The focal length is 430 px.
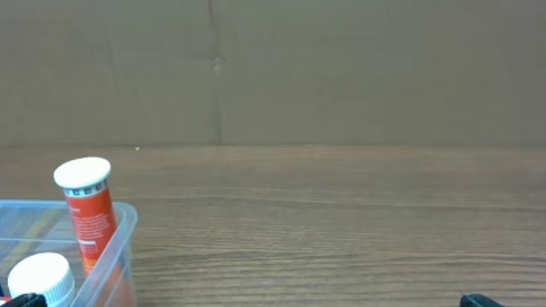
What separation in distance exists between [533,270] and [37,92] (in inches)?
25.72

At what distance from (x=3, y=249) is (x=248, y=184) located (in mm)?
280

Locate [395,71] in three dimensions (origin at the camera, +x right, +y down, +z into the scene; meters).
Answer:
(0.163, -0.109, 0.583)

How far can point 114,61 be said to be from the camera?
59.0 cm

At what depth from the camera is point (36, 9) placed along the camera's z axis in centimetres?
56.4

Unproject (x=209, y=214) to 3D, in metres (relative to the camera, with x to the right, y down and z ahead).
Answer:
(-0.071, 0.068, 0.468)

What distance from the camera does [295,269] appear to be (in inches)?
15.13

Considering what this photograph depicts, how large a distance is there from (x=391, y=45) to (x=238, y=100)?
0.716 ft

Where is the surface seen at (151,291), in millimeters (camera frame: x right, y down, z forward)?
(-105, 120, 359)

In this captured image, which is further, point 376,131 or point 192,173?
point 376,131

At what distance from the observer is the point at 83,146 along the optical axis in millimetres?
648

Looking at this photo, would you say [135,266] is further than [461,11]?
No

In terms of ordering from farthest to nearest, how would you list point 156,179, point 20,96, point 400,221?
point 20,96 → point 156,179 → point 400,221

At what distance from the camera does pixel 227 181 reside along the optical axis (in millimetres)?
538

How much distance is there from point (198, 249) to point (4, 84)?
1.418 feet

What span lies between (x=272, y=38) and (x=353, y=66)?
11.5 cm

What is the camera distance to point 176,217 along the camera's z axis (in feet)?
1.52

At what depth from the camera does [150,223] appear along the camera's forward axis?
1.486 ft

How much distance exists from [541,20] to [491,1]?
0.222 feet

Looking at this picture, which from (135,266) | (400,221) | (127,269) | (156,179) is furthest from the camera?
(156,179)

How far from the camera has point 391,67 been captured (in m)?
0.58

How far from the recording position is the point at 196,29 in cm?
56.9
